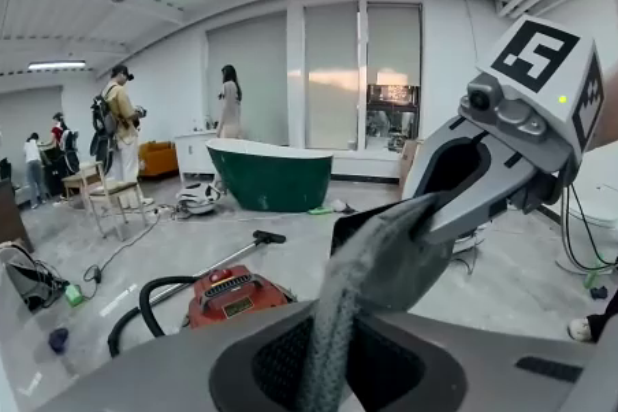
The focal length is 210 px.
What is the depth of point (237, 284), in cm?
40.8
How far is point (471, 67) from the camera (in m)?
2.172
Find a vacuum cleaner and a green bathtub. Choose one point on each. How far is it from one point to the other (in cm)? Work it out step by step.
Vacuum cleaner: at (229, 296), depth ≈ 39.3 cm
Green bathtub: at (270, 174), depth ≈ 172.7 cm
Difference in the image plane ≈ 51.7 cm
Depth difference = 172.7 - 39.3 = 133.4 cm
Straight-line distance = sqrt(difference in the image plane^2 + depth difference^2) = sqrt(51.7^2 + 133.4^2) = 143.1 cm
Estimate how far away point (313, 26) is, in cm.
245.6
